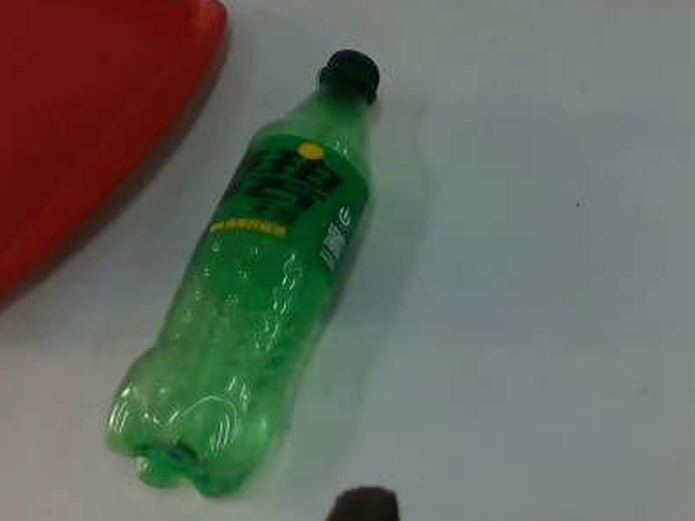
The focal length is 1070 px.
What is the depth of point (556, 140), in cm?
56.0
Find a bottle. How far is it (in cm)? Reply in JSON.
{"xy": [200, 407], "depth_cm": 40.5}
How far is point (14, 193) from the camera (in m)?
0.545
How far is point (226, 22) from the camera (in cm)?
61.5
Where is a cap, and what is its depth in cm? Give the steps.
Pixel: (350, 71)
Edge pixels: (328, 62), (378, 84)
Size in pixels = √((378 - 328)² + (84 - 62)²) = 55 px
True size ≈ 2.8 cm
Depth = focal length · true size / size in pixels = 1070 · 2.8 / 55 = 54.5 cm
